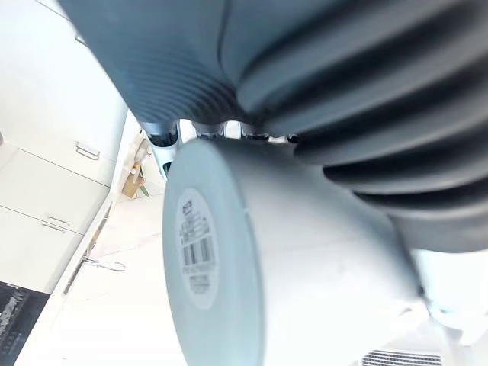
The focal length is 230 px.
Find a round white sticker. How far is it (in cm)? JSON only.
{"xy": [197, 247], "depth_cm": 8.1}
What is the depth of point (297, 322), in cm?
5.5
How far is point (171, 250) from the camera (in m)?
0.102
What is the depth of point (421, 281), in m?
0.071
